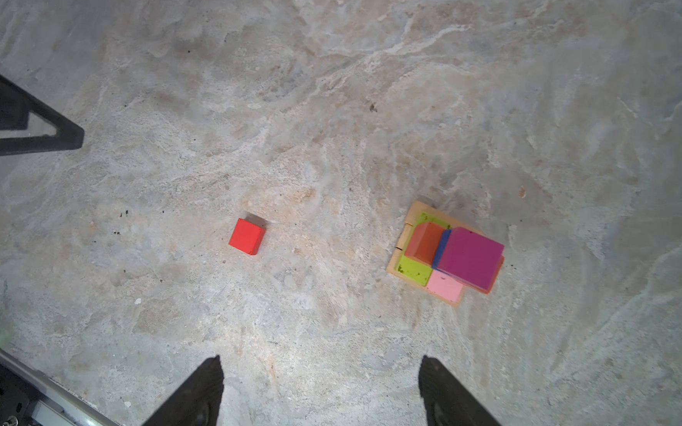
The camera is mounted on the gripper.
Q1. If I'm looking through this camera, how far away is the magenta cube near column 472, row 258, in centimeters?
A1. It's about 17.8 cm away.

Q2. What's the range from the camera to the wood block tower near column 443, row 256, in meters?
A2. The wood block tower near column 443, row 256 sits about 0.187 m away.

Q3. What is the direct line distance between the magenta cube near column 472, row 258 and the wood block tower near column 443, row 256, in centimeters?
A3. That's roughly 1.8 cm.

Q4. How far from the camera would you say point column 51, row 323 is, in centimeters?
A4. The camera is 29.2 cm from point column 51, row 323.

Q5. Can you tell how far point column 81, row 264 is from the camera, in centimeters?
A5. Its depth is about 29.9 cm.

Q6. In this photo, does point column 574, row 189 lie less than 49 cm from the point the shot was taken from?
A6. yes

